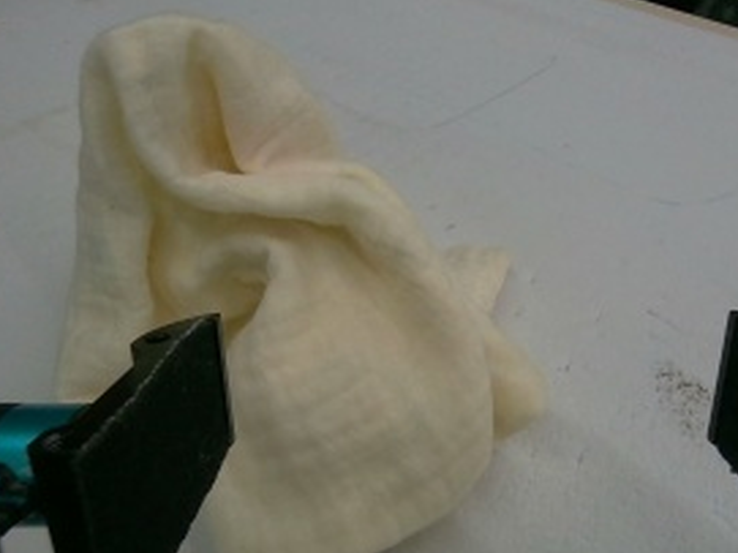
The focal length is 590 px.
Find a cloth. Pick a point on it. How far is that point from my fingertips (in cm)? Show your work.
Where the fingertips would meet: pixel (453, 366), depth ≈ 11.2 cm
Cloth: pixel (241, 227), depth ≈ 14.6 cm
Ahead = object depth - fingertip depth = 14.6 - 11.2 = 3.4 cm
Right of the fingertips ≈ -5.0 cm
Down from the fingertips ≈ -3.2 cm
Straight-line distance = √(ahead² + right² + down²) = √(3.4² + (-5.0)² + (-3.2)²) = 6.8 cm
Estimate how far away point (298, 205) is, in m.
0.140
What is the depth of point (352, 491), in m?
0.140
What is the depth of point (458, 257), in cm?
22.4
